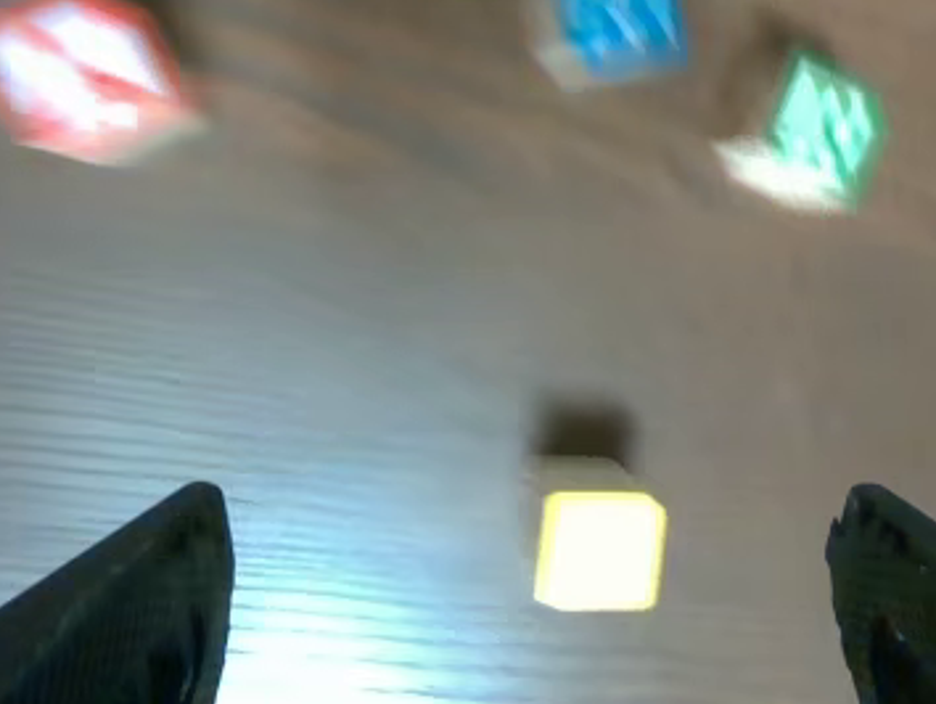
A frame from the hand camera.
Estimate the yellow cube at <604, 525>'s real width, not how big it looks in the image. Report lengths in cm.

3 cm

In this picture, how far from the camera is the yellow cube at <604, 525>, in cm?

22 cm

